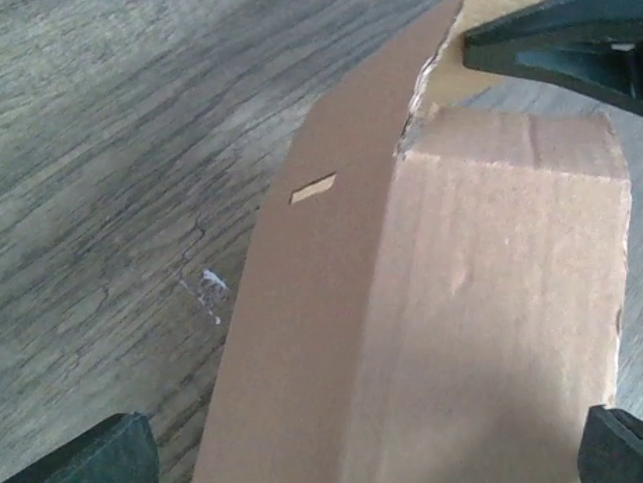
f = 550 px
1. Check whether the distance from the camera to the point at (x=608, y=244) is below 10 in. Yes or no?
Yes
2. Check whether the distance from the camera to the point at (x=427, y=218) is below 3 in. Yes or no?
No
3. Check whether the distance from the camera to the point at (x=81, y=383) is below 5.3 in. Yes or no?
No
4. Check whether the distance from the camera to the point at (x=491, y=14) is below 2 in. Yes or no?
No
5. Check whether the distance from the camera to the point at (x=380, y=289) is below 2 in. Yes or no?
No
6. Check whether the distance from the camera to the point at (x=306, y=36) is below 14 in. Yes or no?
Yes
